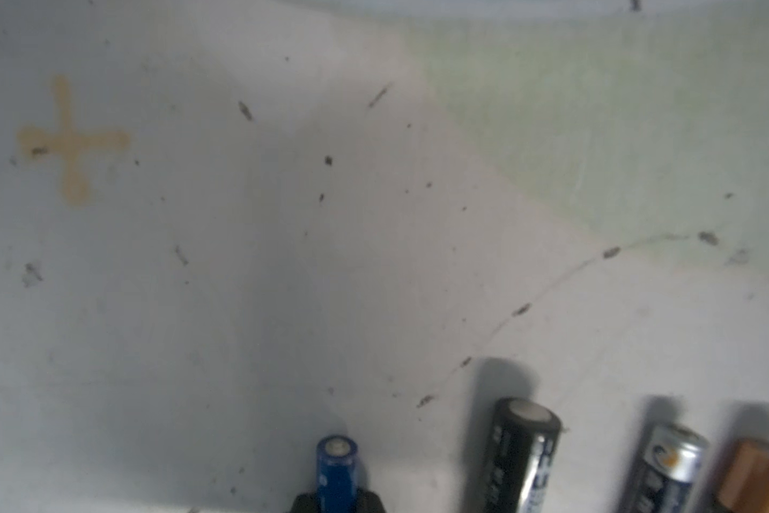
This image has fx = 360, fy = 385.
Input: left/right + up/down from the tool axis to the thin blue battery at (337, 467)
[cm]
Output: Translate 0.0 centimeters to the right and 1.5 centimeters up.
